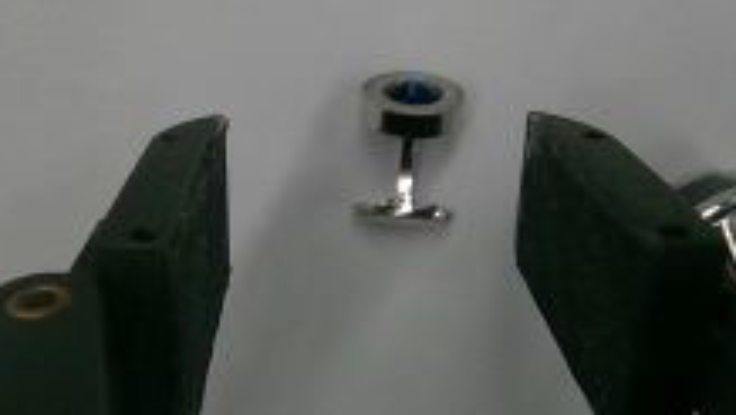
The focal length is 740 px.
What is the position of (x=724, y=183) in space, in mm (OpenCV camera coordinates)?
(59, -4, 129)

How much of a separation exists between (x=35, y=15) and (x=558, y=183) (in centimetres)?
11.0

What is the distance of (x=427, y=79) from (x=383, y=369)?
0.05 meters

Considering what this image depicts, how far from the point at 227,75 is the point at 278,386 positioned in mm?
60

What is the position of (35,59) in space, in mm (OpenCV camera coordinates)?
(-68, -30, 141)

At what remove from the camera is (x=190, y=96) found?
0.460 ft

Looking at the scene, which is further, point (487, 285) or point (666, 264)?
point (487, 285)

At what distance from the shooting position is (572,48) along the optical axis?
139 millimetres

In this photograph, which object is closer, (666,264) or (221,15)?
(666,264)

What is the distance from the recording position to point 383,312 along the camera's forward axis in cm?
13.9

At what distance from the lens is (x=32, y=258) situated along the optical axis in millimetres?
140

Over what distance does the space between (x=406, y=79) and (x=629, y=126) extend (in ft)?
0.14

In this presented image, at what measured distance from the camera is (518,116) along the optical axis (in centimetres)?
13.9

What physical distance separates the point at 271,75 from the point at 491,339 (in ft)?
0.21

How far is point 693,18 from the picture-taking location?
0.14 meters

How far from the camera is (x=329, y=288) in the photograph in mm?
139

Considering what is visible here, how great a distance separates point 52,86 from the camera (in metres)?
0.14

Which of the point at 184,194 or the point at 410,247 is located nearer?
the point at 184,194

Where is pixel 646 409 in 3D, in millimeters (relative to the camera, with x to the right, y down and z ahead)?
(28, 20, 80)

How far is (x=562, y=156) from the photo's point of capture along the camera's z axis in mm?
92

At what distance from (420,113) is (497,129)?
1.8 centimetres
